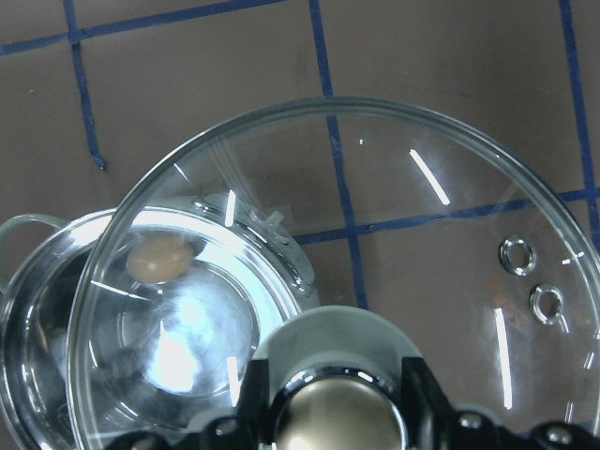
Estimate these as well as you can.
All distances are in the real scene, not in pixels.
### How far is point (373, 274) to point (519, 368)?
16.8 cm

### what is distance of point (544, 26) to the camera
41.0 cm

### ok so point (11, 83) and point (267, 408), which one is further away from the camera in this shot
Point (11, 83)

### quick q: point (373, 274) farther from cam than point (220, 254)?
Yes

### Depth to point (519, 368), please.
42.0 cm

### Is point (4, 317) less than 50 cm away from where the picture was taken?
Yes

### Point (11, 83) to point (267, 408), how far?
45.5 cm

